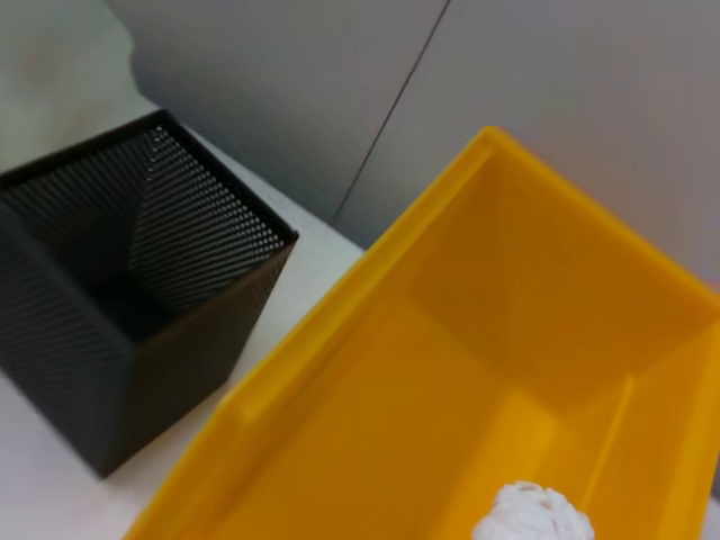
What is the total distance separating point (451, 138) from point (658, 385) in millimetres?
166

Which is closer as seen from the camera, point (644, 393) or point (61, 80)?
point (644, 393)

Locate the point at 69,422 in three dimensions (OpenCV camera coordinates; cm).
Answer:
(-11.5, 5.8, 26.5)

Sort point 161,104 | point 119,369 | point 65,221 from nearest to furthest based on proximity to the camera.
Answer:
point 119,369 → point 65,221 → point 161,104

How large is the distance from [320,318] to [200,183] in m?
0.09

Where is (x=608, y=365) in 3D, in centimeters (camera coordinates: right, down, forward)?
(11.8, 4.6, 33.5)

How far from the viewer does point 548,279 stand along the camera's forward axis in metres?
0.33

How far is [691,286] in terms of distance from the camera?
299 millimetres

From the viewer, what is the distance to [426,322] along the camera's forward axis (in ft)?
1.21

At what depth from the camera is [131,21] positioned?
1.347ft

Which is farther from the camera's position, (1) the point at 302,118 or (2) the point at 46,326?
(1) the point at 302,118

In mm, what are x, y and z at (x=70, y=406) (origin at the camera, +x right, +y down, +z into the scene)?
(-111, 50, 256)

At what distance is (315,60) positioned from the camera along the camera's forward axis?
14.79 inches

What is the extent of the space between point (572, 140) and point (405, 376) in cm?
14.7

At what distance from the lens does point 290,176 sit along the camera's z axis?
0.44m

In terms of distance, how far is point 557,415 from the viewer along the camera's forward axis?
361mm

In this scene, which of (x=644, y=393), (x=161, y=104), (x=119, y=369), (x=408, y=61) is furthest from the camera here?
(x=161, y=104)

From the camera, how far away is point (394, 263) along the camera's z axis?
0.791 ft

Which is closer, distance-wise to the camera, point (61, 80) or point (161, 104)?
point (61, 80)

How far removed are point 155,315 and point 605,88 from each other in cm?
23.8

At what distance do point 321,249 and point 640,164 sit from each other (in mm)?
174

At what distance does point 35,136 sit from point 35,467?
175mm

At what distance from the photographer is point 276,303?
0.35m
